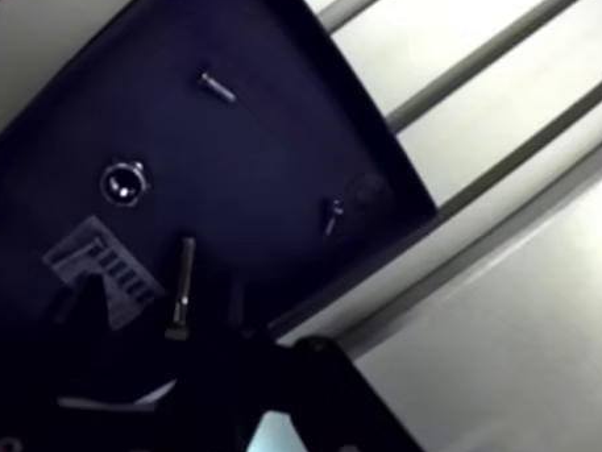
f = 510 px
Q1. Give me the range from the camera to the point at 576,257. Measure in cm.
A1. approx. 23.3 centimeters

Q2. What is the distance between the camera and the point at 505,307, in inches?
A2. approx. 9.5 inches

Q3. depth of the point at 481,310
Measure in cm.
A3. approx. 24.0 centimeters

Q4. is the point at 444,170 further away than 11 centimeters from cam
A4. yes

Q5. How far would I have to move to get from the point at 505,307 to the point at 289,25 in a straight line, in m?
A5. approx. 0.171 meters

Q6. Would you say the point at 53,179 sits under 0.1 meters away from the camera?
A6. no

